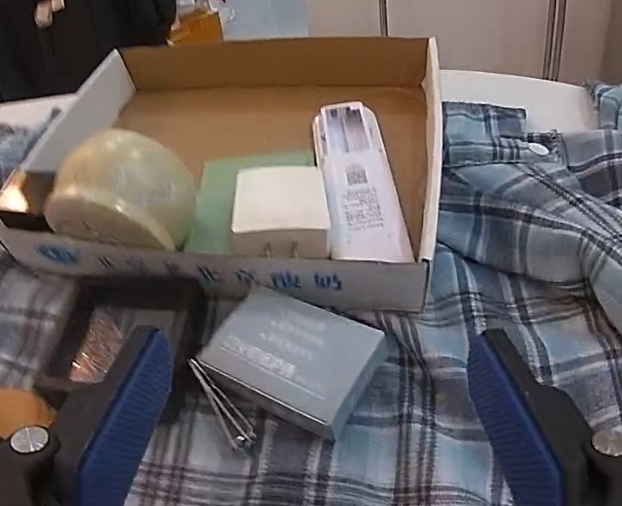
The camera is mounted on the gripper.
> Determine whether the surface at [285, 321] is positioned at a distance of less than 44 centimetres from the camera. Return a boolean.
true
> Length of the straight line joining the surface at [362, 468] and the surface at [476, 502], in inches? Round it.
about 2 inches
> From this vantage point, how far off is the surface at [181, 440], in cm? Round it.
about 21 centimetres
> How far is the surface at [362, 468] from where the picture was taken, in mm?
about 192 millimetres
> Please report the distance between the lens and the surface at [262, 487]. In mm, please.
about 191 millimetres
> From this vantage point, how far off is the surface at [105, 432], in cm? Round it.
about 8 centimetres
